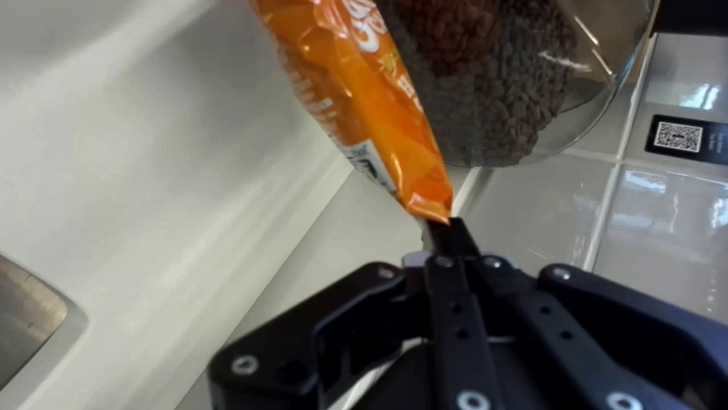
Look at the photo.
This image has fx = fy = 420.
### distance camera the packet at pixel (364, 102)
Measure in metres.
Approx. 0.13 metres.

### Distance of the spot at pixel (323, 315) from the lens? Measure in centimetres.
Approx. 10 centimetres.

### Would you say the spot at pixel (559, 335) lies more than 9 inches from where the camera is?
No.

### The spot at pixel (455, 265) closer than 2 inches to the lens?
No.

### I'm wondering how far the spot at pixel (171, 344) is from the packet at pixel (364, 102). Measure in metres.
Approx. 0.21 metres.

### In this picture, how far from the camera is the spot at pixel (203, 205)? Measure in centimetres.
Approx. 25 centimetres.

